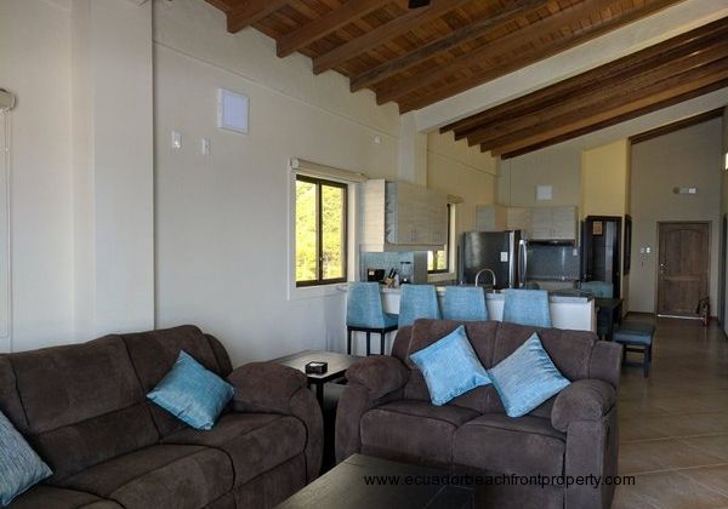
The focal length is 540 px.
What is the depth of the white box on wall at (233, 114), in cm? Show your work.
Endpoints: (232, 91), (232, 131)
Actual span ≈ 30.0 cm
Apparent span = 131 - 91 = 40 px
Distance = focal length × actual span / apparent span = 540 × 30.0 / 40 = 405.0 cm
